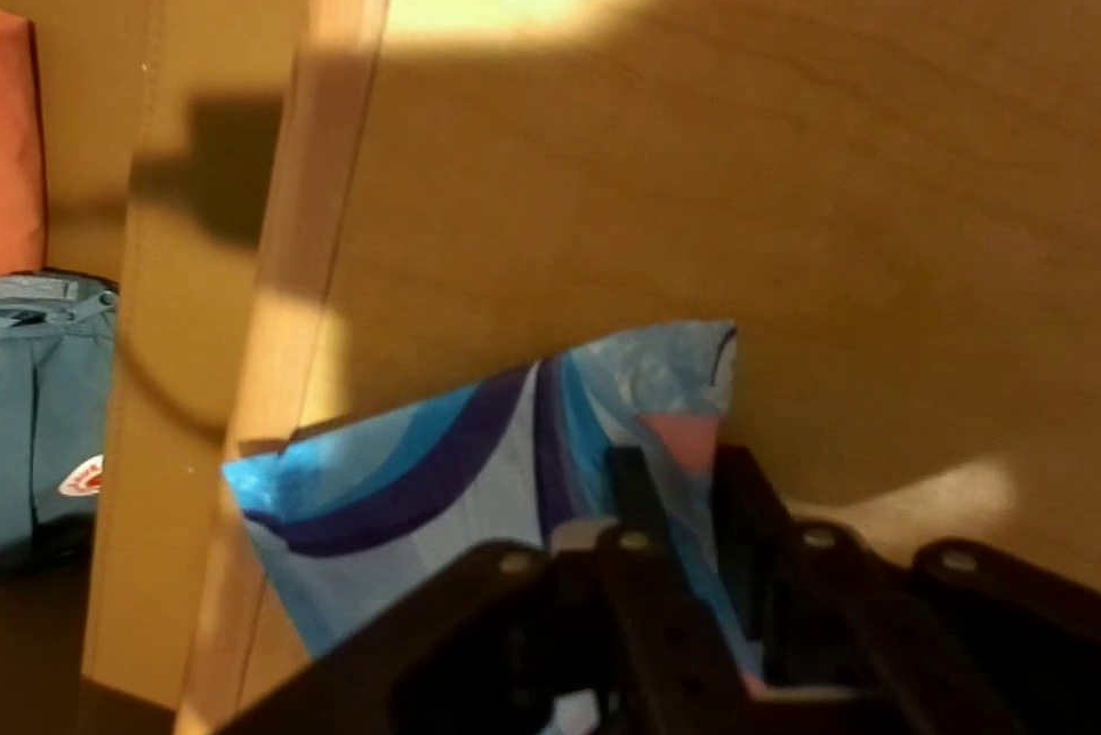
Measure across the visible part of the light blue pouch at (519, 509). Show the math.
Actual size ≈ 10.2 cm
Edge pixels: (248, 527), (708, 497)
Size in pixels = √((708 − 248)² + (527 − 497)²) = 461 px
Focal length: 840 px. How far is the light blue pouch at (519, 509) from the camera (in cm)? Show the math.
Distance = focal length × actual size / size in pixels = 840 × 10.2 / 461 = 18.6 cm
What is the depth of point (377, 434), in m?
0.180
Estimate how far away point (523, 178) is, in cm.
16.5
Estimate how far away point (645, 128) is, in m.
0.156
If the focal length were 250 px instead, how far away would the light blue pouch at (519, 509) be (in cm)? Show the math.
Distance = focal length × actual size / size in pixels = 250 × 10.2 / 461 = 5.5 cm
